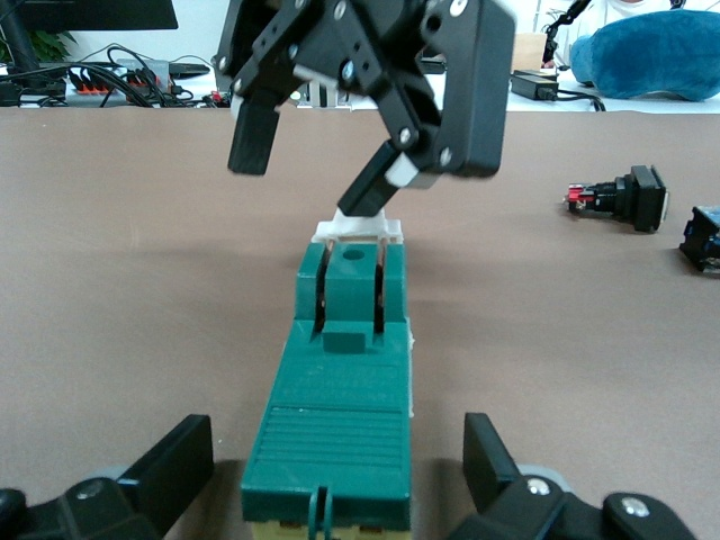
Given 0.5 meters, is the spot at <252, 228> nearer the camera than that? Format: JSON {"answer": true}
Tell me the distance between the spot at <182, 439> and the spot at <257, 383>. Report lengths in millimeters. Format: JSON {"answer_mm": 51}
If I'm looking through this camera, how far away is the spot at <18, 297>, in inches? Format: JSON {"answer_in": 9.2}
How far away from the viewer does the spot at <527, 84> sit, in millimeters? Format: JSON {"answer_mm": 834}
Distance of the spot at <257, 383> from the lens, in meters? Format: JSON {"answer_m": 0.182}
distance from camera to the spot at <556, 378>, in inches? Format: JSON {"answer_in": 7.3}
